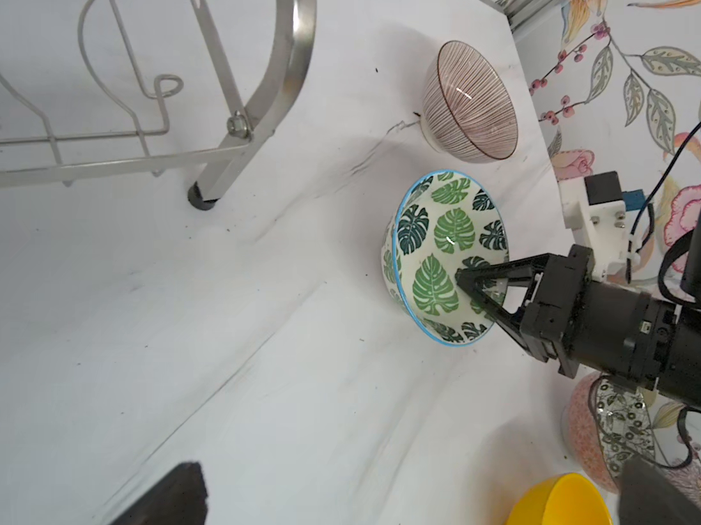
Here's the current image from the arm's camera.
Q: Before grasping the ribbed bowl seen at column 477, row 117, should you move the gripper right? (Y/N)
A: Y.
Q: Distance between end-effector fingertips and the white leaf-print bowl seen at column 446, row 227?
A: I estimate 272 millimeters.
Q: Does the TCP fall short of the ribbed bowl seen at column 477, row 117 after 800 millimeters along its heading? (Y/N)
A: N.
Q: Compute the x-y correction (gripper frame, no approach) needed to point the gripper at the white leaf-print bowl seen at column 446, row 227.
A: You'd move 32 millimeters to the right and 60 millimeters down.
